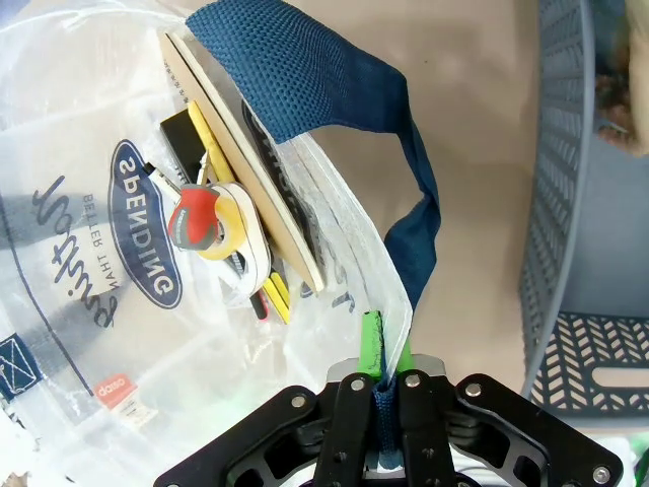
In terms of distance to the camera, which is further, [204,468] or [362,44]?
[362,44]

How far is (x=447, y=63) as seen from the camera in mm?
240

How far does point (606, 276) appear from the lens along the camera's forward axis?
24.0 centimetres

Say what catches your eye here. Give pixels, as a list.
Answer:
- shopping bag [62,336]

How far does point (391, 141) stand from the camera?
278 mm

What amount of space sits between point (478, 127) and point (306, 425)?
243 millimetres

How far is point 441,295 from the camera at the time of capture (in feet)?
1.009

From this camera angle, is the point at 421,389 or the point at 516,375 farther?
the point at 516,375

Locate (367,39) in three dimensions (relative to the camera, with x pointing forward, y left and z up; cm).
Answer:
(25.6, -3.8, 17.0)

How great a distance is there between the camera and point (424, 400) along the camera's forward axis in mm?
91

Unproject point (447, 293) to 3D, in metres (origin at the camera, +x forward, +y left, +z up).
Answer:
(0.304, -0.110, -0.033)

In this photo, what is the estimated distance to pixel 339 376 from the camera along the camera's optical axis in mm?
114

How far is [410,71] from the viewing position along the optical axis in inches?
9.96

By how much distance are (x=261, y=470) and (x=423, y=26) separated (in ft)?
0.950

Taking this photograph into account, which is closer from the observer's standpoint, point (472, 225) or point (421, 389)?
point (421, 389)

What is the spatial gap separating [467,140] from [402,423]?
232 mm

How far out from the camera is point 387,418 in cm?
10.0

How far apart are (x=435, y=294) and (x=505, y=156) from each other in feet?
0.428
